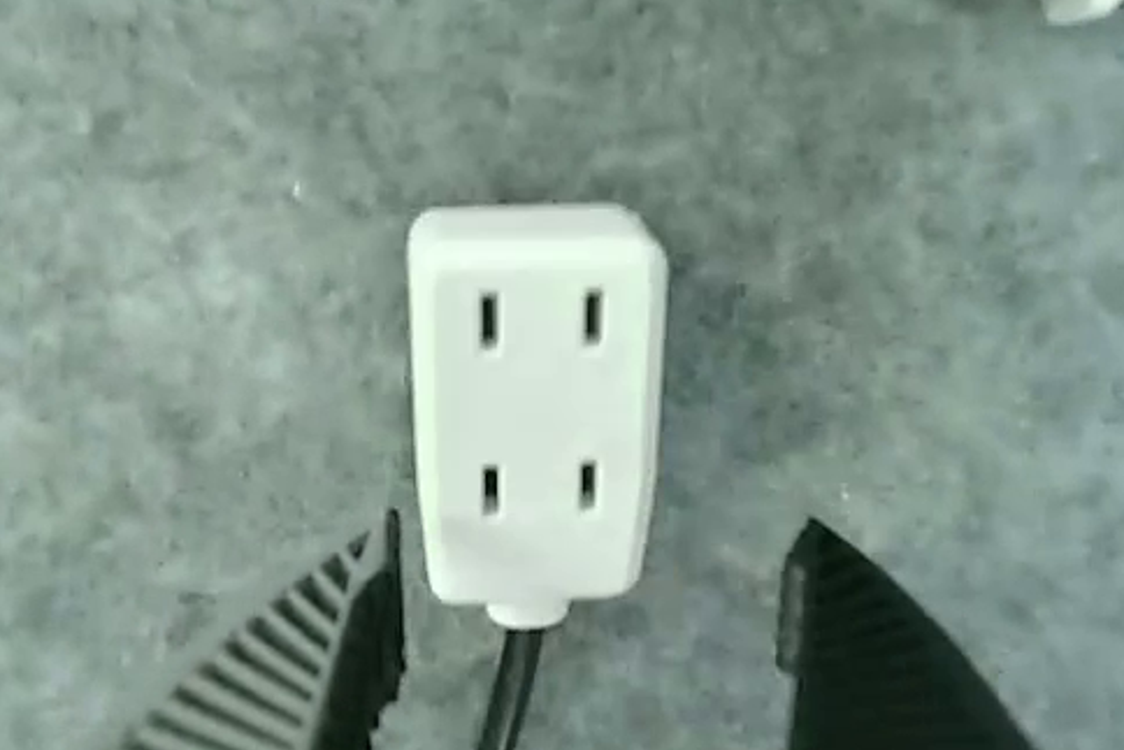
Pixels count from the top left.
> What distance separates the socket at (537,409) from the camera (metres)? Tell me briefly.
The camera sees the socket at (537,409) at a depth of 0.124 m.
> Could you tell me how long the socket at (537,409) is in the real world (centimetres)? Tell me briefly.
Measured end to end, the socket at (537,409) is approximately 5.4 cm.
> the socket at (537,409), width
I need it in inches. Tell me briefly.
In reality, the socket at (537,409) is 1.2 in wide.
